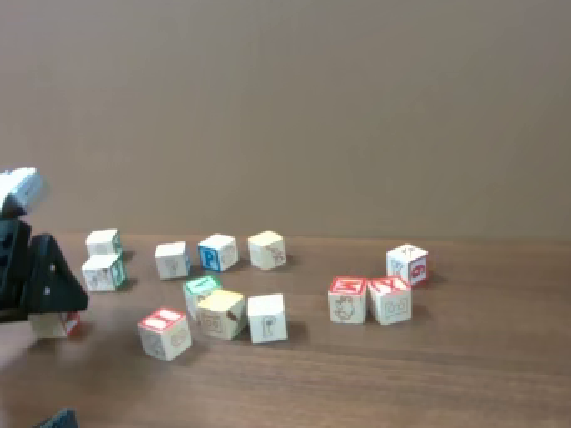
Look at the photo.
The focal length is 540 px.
To place the red-faced cube near (163, 325) at the pale letter cube near (267, 242), the robot would have to move it horizontally to the right in the image.
The way the pale letter cube near (267, 242) must go, vertically in the frame, to land at the red-faced cube near (163, 325) is down.
